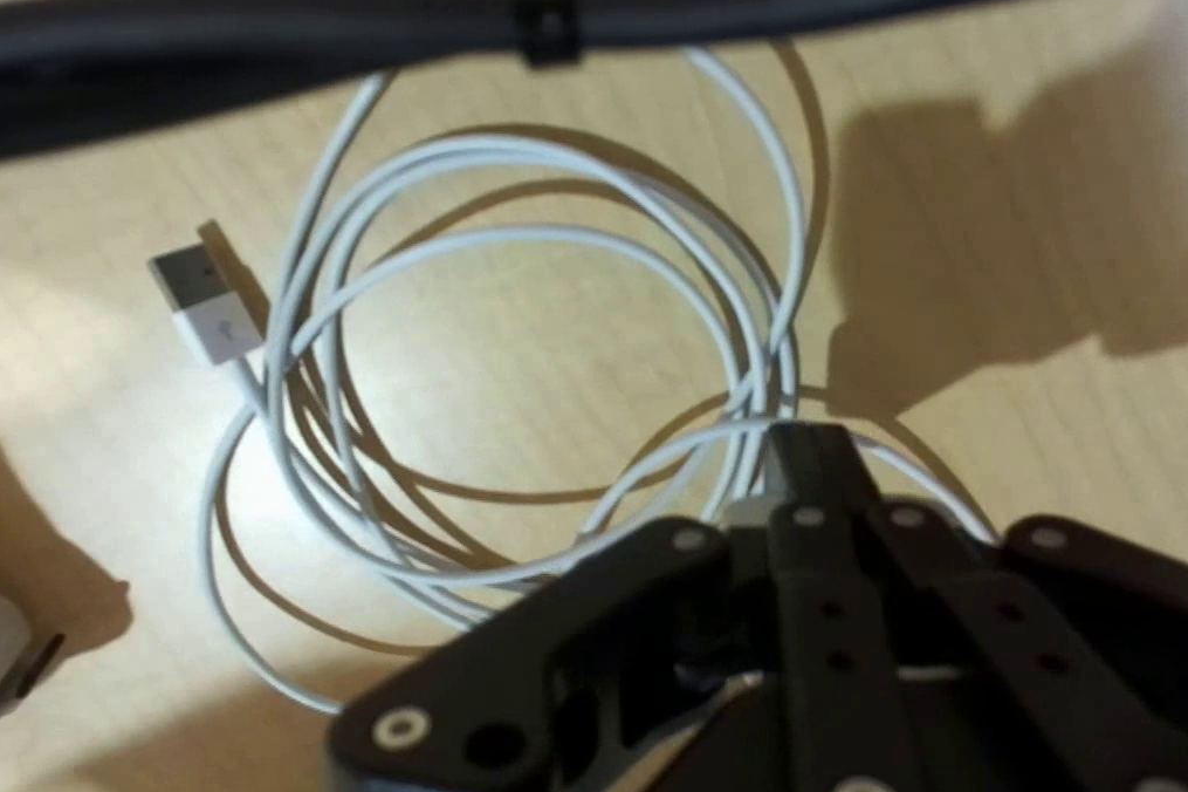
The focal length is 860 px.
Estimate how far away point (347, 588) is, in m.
0.217
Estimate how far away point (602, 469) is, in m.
0.204
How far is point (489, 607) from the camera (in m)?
0.216
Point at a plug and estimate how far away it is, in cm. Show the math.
Position in the image: (207, 306)
Edge pixels: (179, 249), (234, 359)
Size in the image = sqrt((234 - 179)**2 + (359 - 249)**2) = 123 px
Real size ~ 2.6 cm
Distance from the camera = focal length * real size / size in the image = 860 * 2.6 / 123 = 18.2 cm
